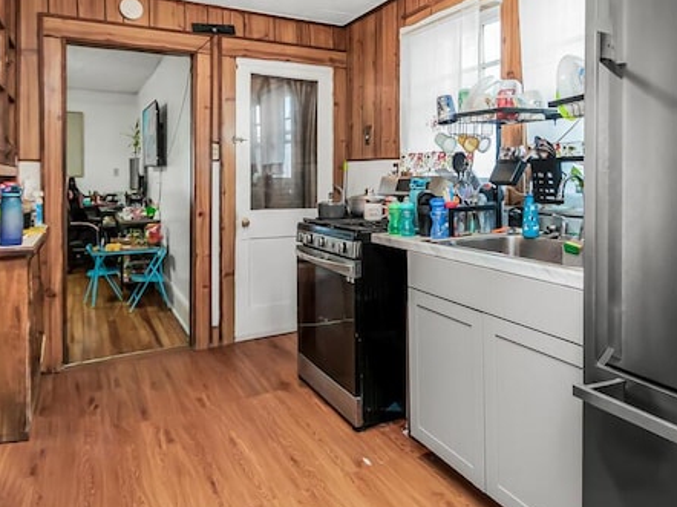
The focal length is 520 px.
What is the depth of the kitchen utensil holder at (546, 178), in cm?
232.8
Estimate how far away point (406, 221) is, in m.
2.383
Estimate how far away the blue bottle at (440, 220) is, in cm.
225.4
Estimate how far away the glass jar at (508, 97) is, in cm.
238.3
